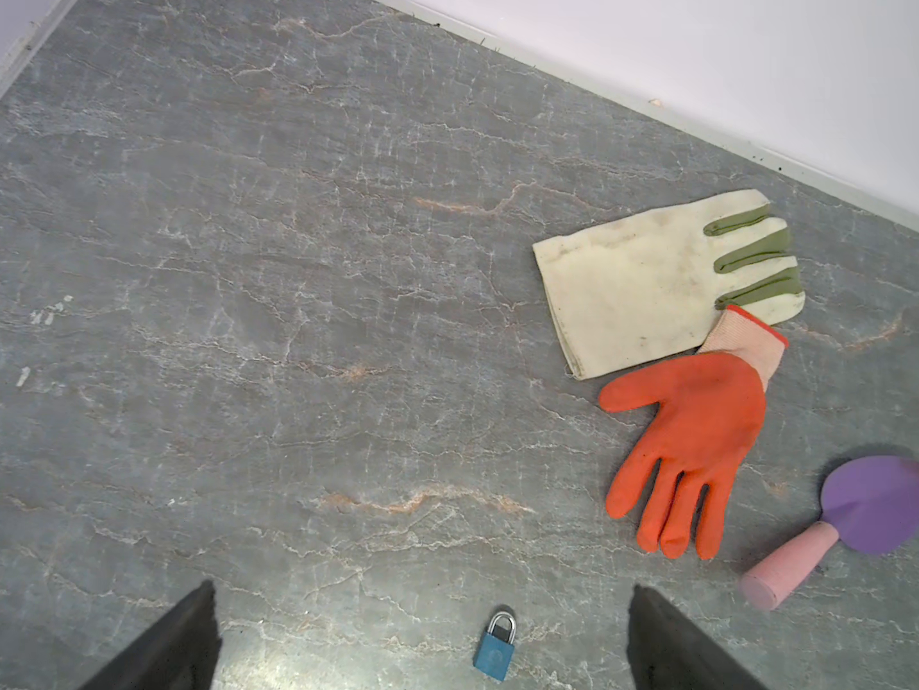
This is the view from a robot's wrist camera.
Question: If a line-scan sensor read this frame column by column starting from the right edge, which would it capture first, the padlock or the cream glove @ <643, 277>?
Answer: the cream glove

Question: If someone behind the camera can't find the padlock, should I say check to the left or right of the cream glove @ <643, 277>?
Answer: left

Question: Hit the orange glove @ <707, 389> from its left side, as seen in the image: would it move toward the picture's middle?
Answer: no

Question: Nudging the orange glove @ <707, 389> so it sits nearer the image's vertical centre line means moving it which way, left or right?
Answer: left

